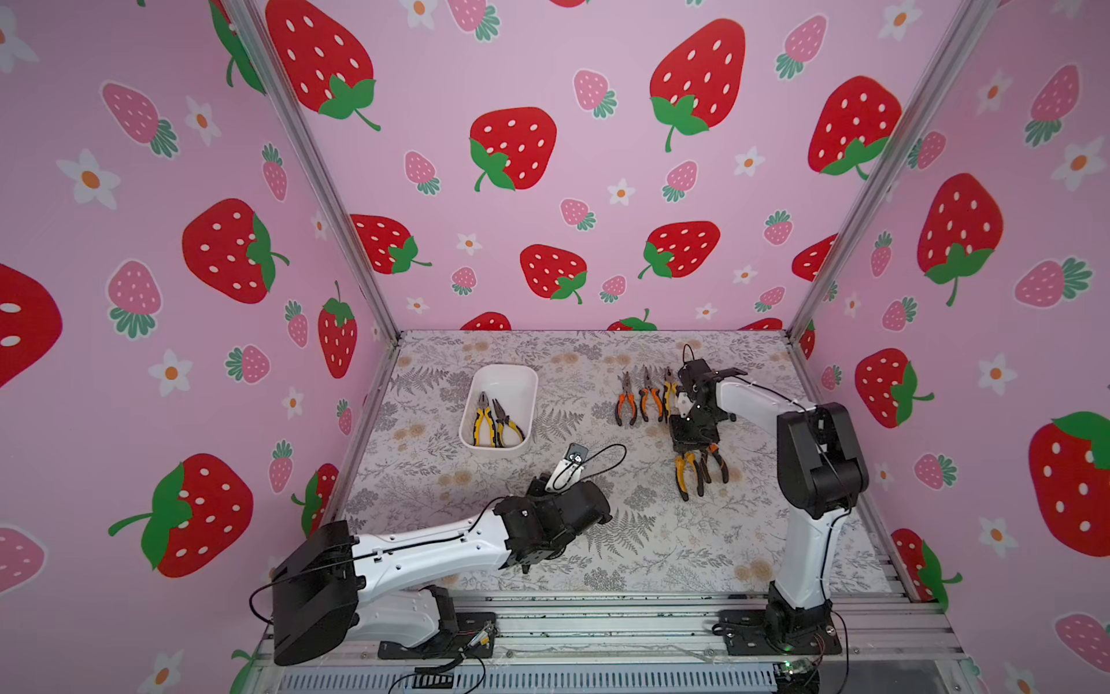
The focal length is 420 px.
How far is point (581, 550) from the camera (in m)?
0.852
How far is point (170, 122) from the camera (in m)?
0.580
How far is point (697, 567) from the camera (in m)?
0.829
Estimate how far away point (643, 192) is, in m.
0.959
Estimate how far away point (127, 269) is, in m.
0.527
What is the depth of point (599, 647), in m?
0.744
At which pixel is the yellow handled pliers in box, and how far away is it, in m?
(669, 385), 1.096 m
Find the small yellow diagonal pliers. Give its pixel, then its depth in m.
(503, 420), 1.034 m
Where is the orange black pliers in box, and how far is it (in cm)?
(643, 393), 108.8 cm
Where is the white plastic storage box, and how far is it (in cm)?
(515, 385), 109.6 cm
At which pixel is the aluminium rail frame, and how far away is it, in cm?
(547, 640), 75.7 cm
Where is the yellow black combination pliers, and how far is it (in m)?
(484, 408), 1.050 m
